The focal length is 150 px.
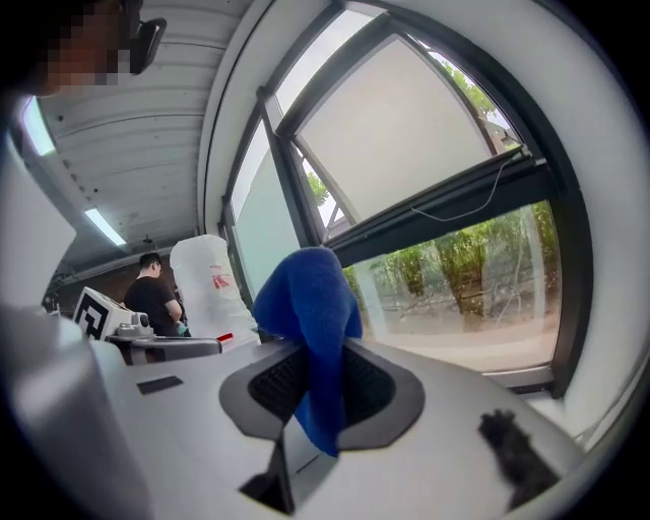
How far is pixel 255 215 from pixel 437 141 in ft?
4.88

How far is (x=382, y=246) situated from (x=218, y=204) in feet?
9.02

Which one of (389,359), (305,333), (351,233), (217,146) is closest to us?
(389,359)

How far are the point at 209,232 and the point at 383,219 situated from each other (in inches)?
133.13

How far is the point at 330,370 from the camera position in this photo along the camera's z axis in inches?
3.13

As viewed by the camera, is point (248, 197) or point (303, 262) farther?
point (248, 197)

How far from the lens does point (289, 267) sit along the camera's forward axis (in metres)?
0.10

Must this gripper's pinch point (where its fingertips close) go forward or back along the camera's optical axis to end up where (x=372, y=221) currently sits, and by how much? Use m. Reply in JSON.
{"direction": "forward", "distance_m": 0.390}

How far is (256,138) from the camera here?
1.14m

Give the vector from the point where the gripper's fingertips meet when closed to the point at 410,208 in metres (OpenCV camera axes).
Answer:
(0.246, -0.200, 0.289)

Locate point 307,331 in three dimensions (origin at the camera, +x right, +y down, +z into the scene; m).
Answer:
(-0.012, 0.043, 0.086)

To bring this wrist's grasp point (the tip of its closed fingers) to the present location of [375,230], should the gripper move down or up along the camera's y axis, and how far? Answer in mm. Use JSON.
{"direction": "up", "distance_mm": 153}

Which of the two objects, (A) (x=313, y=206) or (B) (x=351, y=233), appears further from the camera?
(A) (x=313, y=206)

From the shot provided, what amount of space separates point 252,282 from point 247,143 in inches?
66.58

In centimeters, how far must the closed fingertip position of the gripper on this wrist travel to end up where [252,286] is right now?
218.9

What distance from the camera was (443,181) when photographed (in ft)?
1.05

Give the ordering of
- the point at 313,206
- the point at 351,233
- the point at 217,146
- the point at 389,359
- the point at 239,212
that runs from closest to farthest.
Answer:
the point at 389,359
the point at 351,233
the point at 313,206
the point at 217,146
the point at 239,212

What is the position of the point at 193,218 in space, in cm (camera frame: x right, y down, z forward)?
(-274.2, -84.7, 250.1)

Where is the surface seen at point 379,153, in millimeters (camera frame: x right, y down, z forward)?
(243, -497, 613)

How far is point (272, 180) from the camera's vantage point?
1.02 meters

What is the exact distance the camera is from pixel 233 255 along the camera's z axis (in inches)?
81.07

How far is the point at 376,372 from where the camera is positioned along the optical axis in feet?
0.20

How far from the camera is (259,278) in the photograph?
1.70 meters

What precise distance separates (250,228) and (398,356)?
1781mm

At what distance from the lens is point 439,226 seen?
1.192ft

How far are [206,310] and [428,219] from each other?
0.85 meters
